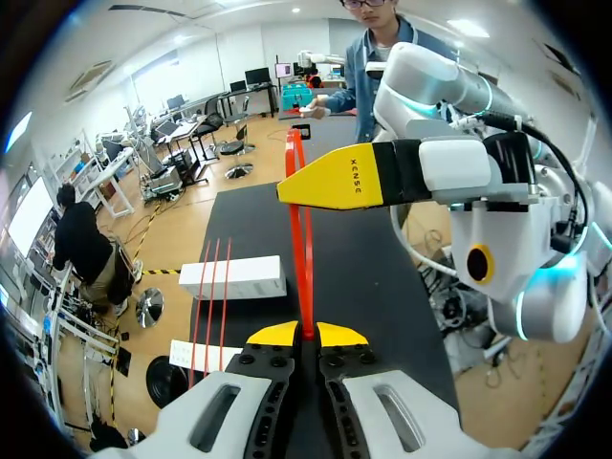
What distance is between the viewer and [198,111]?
3.49 metres

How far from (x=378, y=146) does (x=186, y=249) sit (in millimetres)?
1999

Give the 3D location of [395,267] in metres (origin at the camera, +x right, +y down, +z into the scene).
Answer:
(0.257, 0.093, 0.572)

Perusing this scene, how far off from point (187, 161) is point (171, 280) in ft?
5.92

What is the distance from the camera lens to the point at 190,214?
197.9cm

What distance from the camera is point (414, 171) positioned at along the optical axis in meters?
0.07

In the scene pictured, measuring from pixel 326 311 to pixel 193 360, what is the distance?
348mm

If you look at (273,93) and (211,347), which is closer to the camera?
(211,347)

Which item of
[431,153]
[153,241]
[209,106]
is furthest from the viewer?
[209,106]

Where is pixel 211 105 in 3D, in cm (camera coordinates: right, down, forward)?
(-146.7, -194.6, 228.3)

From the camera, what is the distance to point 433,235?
1.60m

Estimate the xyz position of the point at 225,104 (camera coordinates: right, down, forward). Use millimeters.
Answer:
(-1980, -3061, 3665)

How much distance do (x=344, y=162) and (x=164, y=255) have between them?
2.11 metres

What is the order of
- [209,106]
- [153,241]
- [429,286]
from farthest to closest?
[209,106] > [153,241] > [429,286]

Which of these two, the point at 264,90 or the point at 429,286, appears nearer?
the point at 429,286

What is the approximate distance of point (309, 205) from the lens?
9.1 centimetres

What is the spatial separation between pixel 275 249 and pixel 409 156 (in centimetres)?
59.1

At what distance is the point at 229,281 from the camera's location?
44.5 cm

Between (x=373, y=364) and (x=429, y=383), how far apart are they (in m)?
0.51

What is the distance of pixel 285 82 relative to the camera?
3528 millimetres

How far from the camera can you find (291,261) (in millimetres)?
604

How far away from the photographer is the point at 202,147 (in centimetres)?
264.0

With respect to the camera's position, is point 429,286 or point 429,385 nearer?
point 429,385
